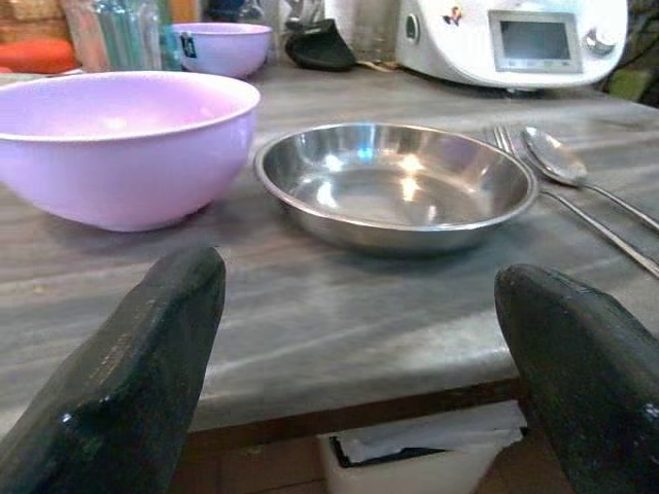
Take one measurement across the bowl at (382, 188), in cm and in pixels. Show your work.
Actual span ~ 14.0 cm
Opposite edges: (259, 178), (532, 201)
Span in pixels = sqrt((532 - 259)**2 + (201 - 178)**2) = 274 px
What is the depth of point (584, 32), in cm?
53.4
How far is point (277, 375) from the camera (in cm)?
15.0
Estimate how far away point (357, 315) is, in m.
0.176
